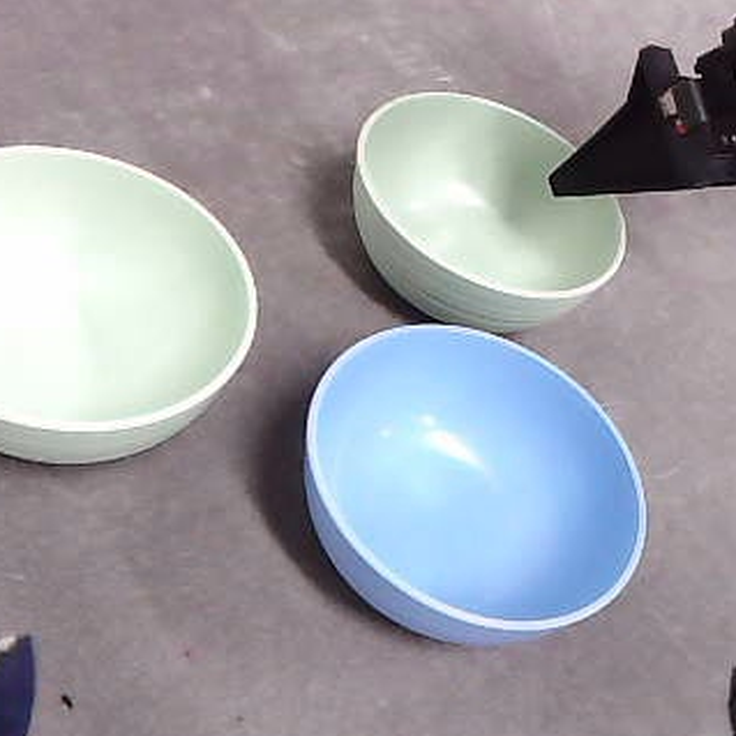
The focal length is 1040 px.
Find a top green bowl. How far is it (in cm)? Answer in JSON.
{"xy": [469, 236], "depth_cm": 55.7}
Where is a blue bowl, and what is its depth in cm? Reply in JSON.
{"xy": [474, 485], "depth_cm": 45.0}
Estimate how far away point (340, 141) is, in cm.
57.5
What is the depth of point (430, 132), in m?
0.540
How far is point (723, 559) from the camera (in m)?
0.487
